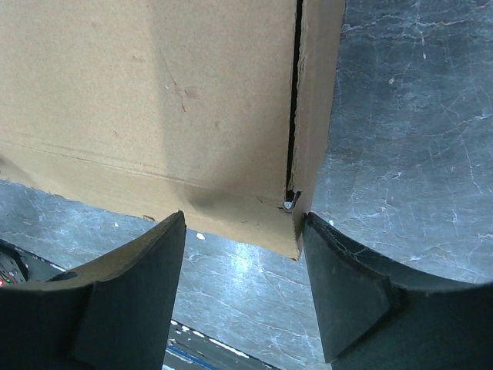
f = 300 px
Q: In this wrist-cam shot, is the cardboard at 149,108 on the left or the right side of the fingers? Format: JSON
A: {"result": "left"}
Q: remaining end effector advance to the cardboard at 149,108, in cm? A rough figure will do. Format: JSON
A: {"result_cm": 2}
